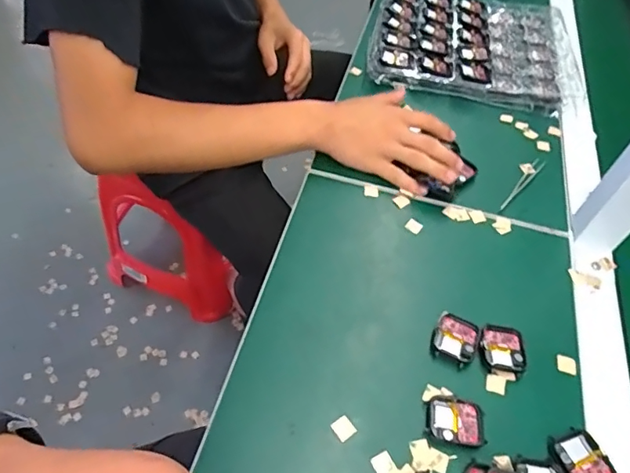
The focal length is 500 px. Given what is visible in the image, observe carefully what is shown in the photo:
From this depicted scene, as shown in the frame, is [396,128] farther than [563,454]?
Yes

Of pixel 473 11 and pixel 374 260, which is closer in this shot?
pixel 374 260

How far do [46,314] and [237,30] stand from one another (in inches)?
35.11

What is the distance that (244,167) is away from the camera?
0.788 metres

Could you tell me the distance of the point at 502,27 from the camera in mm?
802

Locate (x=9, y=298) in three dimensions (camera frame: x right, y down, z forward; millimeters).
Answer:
(-801, 162, 1264)

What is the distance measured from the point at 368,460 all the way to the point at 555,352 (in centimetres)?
20.4

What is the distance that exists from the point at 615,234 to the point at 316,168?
12.68 inches

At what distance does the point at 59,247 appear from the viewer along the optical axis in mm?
1314

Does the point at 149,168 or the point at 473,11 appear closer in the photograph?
the point at 149,168

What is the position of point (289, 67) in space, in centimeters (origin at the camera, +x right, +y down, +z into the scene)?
(-3.8, -25.1, 72.8)

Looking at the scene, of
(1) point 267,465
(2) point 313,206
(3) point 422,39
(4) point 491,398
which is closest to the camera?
(1) point 267,465

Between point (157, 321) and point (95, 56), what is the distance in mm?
832

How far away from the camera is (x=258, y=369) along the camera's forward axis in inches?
16.91

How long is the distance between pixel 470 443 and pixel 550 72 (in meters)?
0.550

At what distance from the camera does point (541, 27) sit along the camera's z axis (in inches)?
31.41

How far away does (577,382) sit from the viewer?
1.483 feet

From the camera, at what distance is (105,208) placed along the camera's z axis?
104.4 cm

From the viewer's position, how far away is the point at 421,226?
0.546m

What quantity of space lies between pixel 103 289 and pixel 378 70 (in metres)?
0.928

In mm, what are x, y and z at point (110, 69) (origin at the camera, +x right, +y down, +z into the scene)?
(-212, -174, 503)

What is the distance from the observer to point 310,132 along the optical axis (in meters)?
0.562

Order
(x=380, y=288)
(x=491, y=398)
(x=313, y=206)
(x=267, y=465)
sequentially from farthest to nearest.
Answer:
1. (x=313, y=206)
2. (x=380, y=288)
3. (x=491, y=398)
4. (x=267, y=465)
